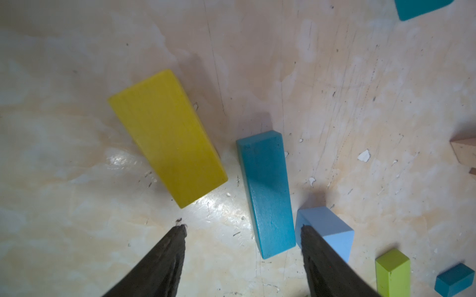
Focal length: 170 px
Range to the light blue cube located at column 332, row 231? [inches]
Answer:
approximately 4.8 inches
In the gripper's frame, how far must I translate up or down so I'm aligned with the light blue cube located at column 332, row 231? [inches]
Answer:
0.9 inches down
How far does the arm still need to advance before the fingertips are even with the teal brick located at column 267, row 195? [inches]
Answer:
approximately 1.0 inches
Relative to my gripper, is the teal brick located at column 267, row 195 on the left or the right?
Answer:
right
